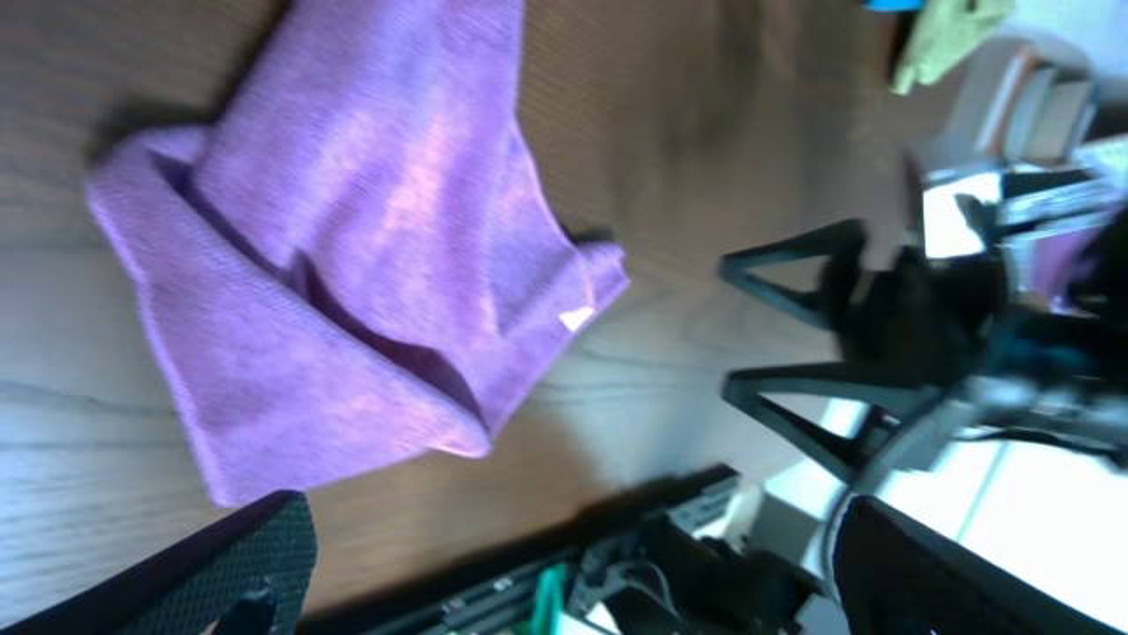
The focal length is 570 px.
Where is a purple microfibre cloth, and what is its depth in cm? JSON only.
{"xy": [371, 288], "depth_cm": 23.1}
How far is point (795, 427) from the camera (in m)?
0.245
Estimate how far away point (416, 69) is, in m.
0.209
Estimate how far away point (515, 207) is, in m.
0.298
